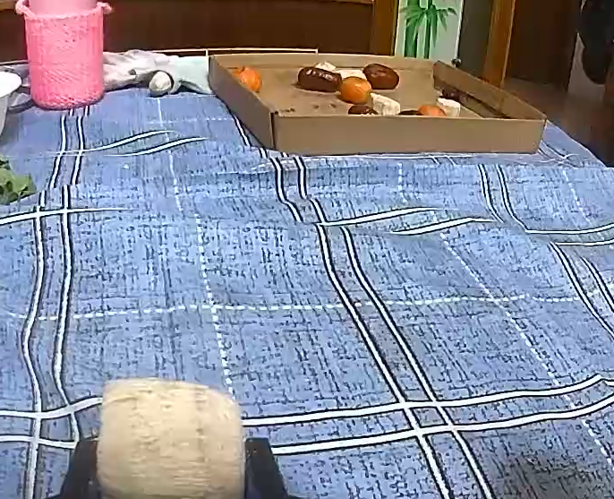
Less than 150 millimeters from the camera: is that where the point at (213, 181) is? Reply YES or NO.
NO.

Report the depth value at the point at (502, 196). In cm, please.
It's roughly 40.2 centimeters from the lens.

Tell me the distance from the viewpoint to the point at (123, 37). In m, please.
Around 0.856 meters.

